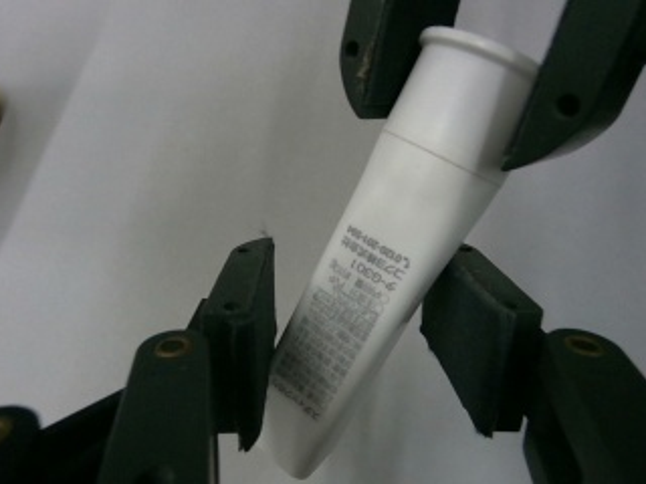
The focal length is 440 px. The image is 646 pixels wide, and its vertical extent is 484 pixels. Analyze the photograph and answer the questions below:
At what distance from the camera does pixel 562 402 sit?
0.185ft

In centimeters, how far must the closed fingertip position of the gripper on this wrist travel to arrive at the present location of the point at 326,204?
5.9

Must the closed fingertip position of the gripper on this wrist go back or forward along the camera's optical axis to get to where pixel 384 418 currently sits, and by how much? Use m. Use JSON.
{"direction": "forward", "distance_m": 0.023}

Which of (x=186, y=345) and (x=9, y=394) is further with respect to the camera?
(x=9, y=394)

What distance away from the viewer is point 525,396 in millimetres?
69

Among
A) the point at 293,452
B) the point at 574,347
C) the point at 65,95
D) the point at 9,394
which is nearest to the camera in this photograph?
the point at 574,347

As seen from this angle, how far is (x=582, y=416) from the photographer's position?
52mm

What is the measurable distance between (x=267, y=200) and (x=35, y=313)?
0.105 metres

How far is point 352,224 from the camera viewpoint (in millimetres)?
80

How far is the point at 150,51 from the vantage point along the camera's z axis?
0.219 m

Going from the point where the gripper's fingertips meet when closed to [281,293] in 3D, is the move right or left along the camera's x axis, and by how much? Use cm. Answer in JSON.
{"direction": "left", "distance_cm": 2.2}

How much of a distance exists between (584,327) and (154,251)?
155 mm

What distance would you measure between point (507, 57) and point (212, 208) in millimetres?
134

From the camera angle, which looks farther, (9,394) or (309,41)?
(309,41)

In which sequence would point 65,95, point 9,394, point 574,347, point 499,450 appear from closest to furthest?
point 574,347 < point 499,450 < point 9,394 < point 65,95

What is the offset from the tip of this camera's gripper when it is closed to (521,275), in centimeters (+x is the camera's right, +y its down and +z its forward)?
(5.8, 0.3, 3.1)

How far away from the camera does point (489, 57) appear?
2.58 inches

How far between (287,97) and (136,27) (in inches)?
4.11

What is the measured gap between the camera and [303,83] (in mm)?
192

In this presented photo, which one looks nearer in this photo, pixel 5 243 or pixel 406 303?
pixel 406 303

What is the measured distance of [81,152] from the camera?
0.203m

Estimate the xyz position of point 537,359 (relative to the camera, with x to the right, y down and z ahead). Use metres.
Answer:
(0.032, 0.018, 0.066)

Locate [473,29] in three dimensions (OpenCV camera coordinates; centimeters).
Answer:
(6.3, -9.0, 18.5)

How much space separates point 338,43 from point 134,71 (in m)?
0.103

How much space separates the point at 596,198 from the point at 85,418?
15.9 centimetres

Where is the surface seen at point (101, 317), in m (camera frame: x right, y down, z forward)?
(-0.086, 0.029, 0.169)

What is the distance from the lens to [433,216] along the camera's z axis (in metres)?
0.073
